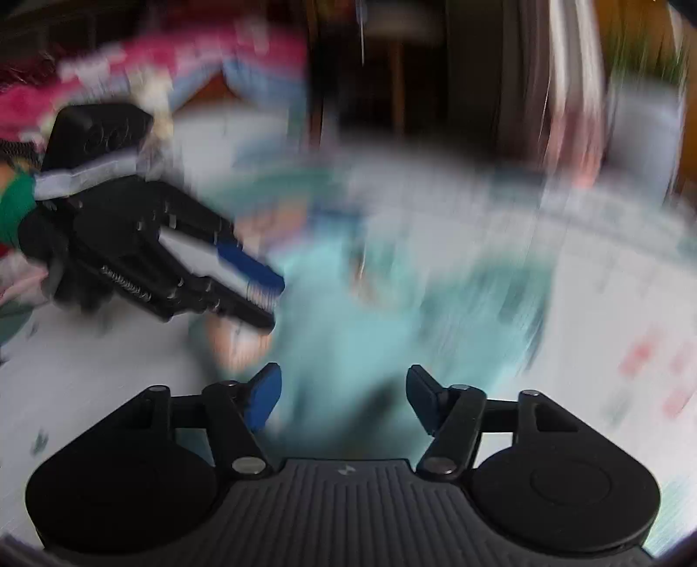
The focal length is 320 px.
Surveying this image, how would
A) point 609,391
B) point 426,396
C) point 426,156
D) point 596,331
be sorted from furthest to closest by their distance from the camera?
point 426,156
point 596,331
point 609,391
point 426,396

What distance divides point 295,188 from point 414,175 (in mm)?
249

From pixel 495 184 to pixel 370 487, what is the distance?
680 millimetres

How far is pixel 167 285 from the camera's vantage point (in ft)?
0.624

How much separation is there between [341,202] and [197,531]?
524 mm

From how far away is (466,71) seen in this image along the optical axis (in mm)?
1008

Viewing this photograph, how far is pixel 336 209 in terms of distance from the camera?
1.636 feet

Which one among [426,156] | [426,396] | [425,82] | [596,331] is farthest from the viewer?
[425,82]

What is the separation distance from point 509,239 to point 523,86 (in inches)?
22.34

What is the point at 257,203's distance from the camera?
0.554 m

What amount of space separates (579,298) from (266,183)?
612 millimetres

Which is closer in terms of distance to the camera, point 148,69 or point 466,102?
point 148,69

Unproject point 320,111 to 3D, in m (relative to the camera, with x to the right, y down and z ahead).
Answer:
(-0.090, -0.727, 1.143)

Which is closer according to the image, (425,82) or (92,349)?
(92,349)

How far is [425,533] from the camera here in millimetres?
40

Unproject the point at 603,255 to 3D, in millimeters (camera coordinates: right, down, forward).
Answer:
(387, -57, 360)

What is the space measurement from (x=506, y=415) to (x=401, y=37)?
45.24 inches

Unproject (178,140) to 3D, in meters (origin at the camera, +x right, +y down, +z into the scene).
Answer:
(-0.481, -0.450, 0.779)

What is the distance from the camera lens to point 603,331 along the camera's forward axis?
0.245 metres

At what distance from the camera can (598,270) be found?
330 millimetres

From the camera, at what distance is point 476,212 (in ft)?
1.555

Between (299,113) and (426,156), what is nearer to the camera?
(426,156)

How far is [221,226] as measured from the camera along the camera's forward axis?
0.876 ft
